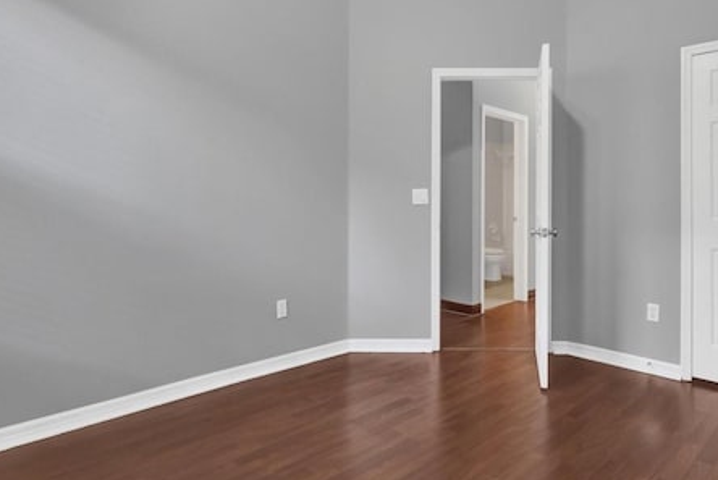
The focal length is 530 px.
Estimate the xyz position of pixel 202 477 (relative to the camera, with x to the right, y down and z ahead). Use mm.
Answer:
(-637, 965, 2254)

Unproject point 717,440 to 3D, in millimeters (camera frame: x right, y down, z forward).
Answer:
(1697, 941, 2545)

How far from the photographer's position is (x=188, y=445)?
255 centimetres

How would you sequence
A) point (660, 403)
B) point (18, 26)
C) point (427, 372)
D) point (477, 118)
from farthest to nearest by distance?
point (477, 118)
point (427, 372)
point (660, 403)
point (18, 26)

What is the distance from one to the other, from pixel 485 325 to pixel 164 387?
291cm

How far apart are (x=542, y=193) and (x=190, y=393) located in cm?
241

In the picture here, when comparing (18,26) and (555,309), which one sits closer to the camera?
(18,26)

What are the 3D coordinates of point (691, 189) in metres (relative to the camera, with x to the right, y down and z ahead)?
(2.12, -0.32, 3.30)

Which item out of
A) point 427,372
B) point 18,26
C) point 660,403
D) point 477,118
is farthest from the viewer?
point 477,118

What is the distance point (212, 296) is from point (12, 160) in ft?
4.23

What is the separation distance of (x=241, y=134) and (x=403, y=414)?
1920 millimetres

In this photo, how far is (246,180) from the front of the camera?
3369mm

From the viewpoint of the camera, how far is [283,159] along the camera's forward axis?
357cm

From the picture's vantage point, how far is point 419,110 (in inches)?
154

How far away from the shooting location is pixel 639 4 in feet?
11.3

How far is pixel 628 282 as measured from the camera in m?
3.65

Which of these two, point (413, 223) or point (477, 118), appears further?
point (477, 118)

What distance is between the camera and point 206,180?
3161 millimetres

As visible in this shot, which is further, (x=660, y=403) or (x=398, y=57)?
(x=398, y=57)

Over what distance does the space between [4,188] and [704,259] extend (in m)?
3.90

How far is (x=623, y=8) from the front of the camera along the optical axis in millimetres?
3533

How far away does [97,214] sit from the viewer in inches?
107

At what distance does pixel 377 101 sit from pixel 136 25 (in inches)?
69.9
